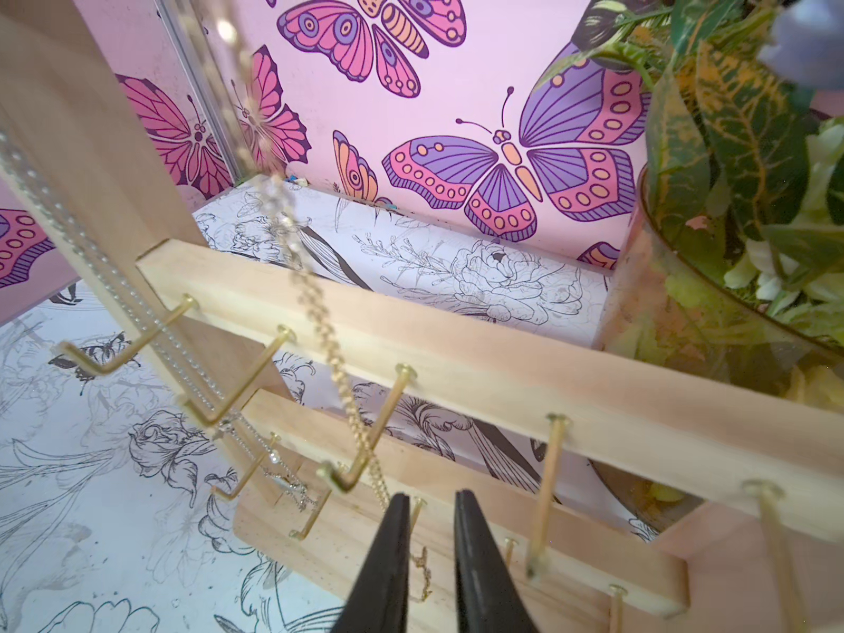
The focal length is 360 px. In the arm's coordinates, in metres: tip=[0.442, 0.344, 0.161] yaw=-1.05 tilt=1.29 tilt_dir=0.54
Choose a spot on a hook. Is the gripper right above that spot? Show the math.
Hook: at (553, 456)
Going straight down, the gripper lands at: (448, 616)
Error right in the image: about 0.028 m
Error up in the image: about 0.000 m
Image right, in the arm's axes = (cos(yaw), sin(yaw)) = (cos(-1.05), sin(-1.05)) = (0.498, -0.867)
Image up, in the arm's axes = (-sin(yaw), cos(yaw)) = (0.867, 0.498)
Move = error right * image right + error up * image up = 0.028 * (0.498, -0.867) + 0.000 * (0.867, 0.498) = (0.014, -0.024) m
Goal = tip + move = (0.442, 0.344) + (0.014, -0.024) = (0.456, 0.320) m
Distance to move = sqrt(0.014^2 + (-0.024)^2) = 0.028 m
Lined up (within 0.02 m)? 0.028 >= 0.02, so no
